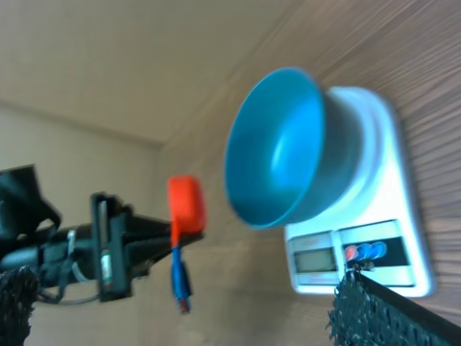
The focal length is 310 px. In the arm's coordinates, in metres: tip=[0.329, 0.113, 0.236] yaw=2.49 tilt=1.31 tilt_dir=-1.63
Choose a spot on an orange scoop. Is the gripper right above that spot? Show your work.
Orange scoop: at (187, 212)
Where the gripper would land: right of the picture
Error right in the picture ≈ -0.158 m
Error up in the picture ≈ 0.092 m
Picture right, in the arm's axes = (cos(yaw), sin(yaw)) = (cos(2.49), sin(2.49)) = (-0.795, 0.606)
Picture up, in the arm's axes = (-sin(yaw), cos(yaw)) = (-0.606, -0.795)
Move = error right × picture right + error up × picture up = -0.158 × (-0.795, 0.606) + 0.092 × (-0.606, -0.795) = (0.070, -0.169) m
New position = tip + move = (0.329, 0.113) + (0.070, -0.169) = (0.399, -0.056) m
Distance to move = √(0.070² + (-0.169)²) = 0.183 m
Lined up (within 0.02 m)? 0.183 ≥ 0.02, so no
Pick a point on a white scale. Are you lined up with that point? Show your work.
White scale: at (367, 230)
Where the gripper would land: right of the picture
Error right in the picture ≈ -0.091 m
Error up in the picture ≈ 0.079 m
Picture right, in the arm's axes = (cos(yaw), sin(yaw)) = (cos(2.49), sin(2.49)) = (-0.795, 0.606)
Picture up, in the arm's axes = (-sin(yaw), cos(yaw)) = (-0.606, -0.795)
Move = error right × picture right + error up × picture up = -0.091 × (-0.795, 0.606) + 0.079 × (-0.606, -0.795) = (0.024, -0.118) m
New position = tip + move = (0.329, 0.113) + (0.024, -0.118) = (0.353, -0.005) m
Distance to move = √(0.024² + (-0.118)²) = 0.120 m
Lined up (within 0.02 m)? 0.120 ≥ 0.02, so no
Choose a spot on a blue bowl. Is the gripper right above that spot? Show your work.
Blue bowl: at (292, 150)
Where the gripper would land: right of the picture
Error right in the picture ≈ -0.146 m
Error up in the picture ≈ 0.192 m
Picture right, in the arm's axes = (cos(yaw), sin(yaw)) = (cos(2.49), sin(2.49)) = (-0.795, 0.606)
Picture up, in the arm's axes = (-sin(yaw), cos(yaw)) = (-0.606, -0.795)
Move = error right × picture right + error up × picture up = -0.146 × (-0.795, 0.606) + 0.192 × (-0.606, -0.795) = (0.000, -0.241) m
New position = tip + move = (0.329, 0.113) + (0.000, -0.241) = (0.329, -0.128) m
Distance to move = √(0.000² + (-0.241)²) = 0.241 m
Lined up (within 0.02 m)? 0.241 ≥ 0.02, so no
